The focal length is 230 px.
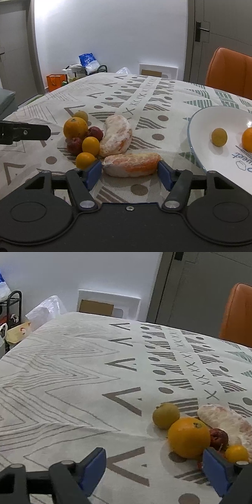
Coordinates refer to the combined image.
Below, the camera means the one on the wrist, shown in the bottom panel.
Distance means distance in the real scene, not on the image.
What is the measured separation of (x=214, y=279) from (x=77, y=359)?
1.557 m

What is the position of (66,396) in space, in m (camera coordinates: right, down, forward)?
(-0.064, 0.019, 0.242)

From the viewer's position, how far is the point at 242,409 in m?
0.277

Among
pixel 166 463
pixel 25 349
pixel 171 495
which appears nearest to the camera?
pixel 171 495

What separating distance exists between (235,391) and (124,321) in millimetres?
291

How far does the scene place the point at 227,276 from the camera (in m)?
1.497

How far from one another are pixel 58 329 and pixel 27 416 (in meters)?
0.235

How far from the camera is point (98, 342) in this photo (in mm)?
381

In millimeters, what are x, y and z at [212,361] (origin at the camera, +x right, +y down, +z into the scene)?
(151, -30, 388)

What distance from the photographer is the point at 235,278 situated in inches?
58.89

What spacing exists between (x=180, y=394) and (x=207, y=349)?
196 millimetres

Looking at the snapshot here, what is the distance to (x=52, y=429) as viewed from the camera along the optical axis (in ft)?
0.658

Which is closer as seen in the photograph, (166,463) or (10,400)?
(166,463)

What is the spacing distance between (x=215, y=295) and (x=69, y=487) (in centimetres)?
178.0

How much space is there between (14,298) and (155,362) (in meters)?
1.675

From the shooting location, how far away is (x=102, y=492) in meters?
0.156

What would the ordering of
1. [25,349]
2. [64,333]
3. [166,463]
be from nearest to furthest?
[166,463], [25,349], [64,333]

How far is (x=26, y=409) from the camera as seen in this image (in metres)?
0.216

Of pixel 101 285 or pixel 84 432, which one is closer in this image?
pixel 84 432

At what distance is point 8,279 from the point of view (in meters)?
1.564

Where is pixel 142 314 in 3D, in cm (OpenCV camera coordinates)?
(11.7, -47.8, 169.0)

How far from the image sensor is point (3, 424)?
19.4 cm

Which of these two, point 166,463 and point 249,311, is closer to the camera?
point 166,463
